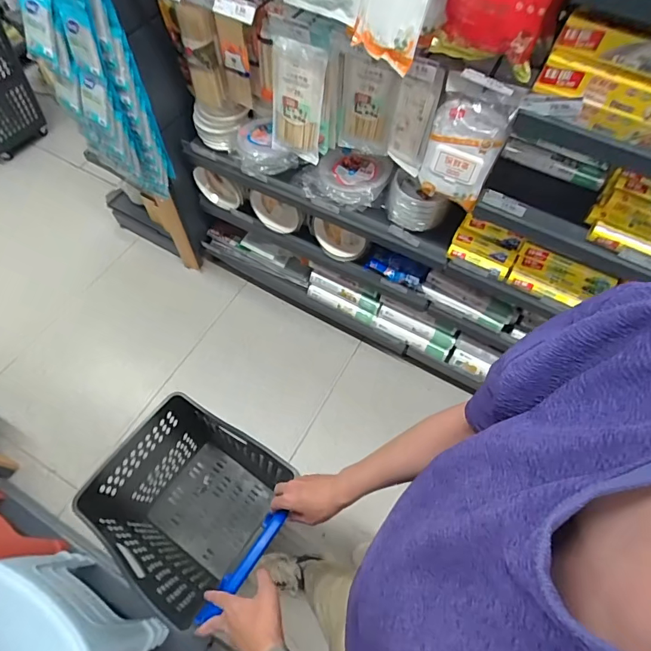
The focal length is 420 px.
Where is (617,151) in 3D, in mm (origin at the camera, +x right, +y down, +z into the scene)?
(548, -325, 796)

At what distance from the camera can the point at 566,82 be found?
0.759 metres

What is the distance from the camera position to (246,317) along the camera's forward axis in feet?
6.199

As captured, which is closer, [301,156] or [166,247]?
[301,156]

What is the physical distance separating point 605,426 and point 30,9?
4.760ft

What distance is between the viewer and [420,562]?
384 mm

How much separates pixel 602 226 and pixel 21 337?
2222mm

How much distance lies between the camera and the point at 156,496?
4.630 feet

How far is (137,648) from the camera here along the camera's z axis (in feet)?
3.513

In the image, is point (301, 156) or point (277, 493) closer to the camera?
point (277, 493)

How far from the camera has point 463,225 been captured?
1.202m

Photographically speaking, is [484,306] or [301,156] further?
[484,306]

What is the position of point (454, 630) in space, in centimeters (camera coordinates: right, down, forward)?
(9.0, 21.2, 29.5)

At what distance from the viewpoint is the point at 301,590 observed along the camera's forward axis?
134.4 cm

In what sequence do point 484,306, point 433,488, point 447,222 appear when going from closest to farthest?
point 433,488 → point 447,222 → point 484,306

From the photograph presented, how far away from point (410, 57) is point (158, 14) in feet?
2.660

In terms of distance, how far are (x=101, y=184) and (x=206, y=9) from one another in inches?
62.06

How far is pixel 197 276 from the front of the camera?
79.39 inches

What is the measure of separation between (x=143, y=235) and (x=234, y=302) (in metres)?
0.619

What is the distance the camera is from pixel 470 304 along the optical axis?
1.421 metres

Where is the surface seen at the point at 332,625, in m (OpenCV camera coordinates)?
(0.014, 0.567, 0.802)

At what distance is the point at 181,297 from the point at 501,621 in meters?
1.946

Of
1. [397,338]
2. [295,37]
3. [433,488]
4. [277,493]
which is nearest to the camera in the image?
[433,488]
